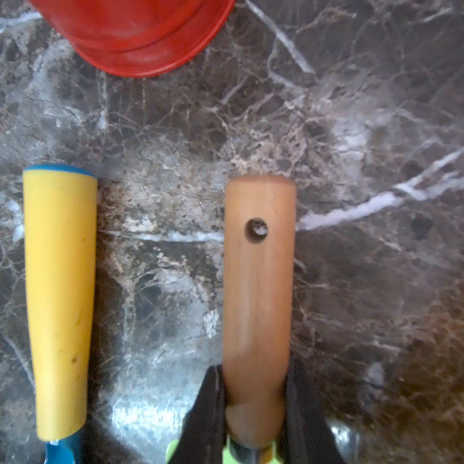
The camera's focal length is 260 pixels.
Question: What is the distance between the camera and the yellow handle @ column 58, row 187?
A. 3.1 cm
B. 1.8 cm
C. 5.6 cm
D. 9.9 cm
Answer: D

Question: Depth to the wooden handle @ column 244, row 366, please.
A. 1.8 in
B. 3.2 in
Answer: B

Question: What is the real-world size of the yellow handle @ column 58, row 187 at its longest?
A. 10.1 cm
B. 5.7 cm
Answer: A

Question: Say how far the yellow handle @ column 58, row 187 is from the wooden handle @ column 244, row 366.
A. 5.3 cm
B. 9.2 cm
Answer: B

